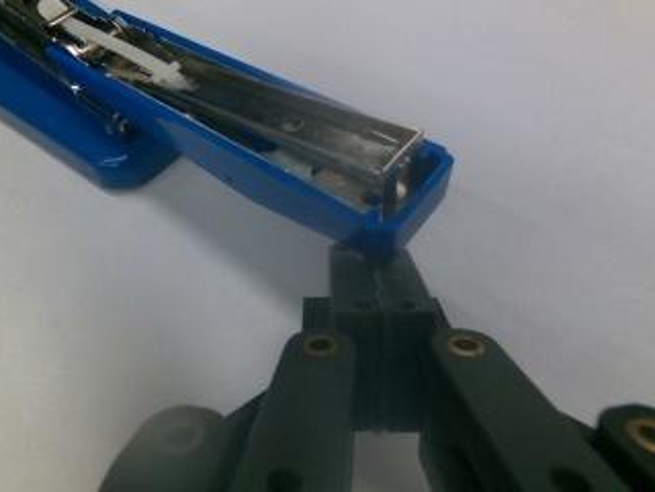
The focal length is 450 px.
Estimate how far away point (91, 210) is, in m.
0.133
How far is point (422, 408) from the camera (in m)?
0.075
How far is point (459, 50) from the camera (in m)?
0.174
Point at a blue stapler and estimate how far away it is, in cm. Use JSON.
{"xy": [127, 97], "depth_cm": 11.3}
